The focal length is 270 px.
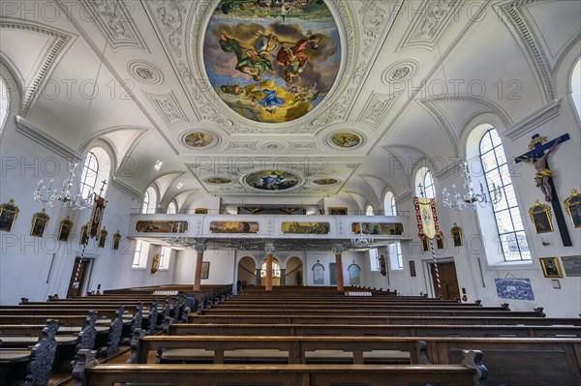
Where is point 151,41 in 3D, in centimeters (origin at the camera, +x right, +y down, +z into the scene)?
(-336, -367, 643)

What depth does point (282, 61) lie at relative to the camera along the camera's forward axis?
7.50 meters

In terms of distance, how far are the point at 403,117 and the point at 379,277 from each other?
37.2 ft

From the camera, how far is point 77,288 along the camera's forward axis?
10.0 m

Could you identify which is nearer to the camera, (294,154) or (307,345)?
(307,345)

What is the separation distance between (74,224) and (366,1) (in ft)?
36.5

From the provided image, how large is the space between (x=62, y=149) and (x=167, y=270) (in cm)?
1242

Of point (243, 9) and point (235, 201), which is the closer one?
point (243, 9)

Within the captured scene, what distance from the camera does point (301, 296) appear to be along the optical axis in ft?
30.8

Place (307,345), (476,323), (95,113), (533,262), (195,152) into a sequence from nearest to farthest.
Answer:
1. (307,345)
2. (476,323)
3. (533,262)
4. (95,113)
5. (195,152)

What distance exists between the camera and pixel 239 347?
7.65 ft

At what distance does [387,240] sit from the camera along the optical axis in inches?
533

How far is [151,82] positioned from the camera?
25.8ft

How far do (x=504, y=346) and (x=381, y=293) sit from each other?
408 inches

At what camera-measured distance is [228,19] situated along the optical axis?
6.30 m

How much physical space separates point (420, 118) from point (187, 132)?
8.90 metres

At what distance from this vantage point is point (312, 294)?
1103 centimetres

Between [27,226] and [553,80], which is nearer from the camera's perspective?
[553,80]

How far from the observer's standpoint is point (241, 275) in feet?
76.5

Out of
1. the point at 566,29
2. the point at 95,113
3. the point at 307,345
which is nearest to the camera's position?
the point at 307,345

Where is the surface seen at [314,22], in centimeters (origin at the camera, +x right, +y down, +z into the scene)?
(57, -408, 638)

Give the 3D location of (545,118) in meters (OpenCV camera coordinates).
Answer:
(6.08, -1.78, 6.34)

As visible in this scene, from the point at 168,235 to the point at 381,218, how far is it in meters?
10.7
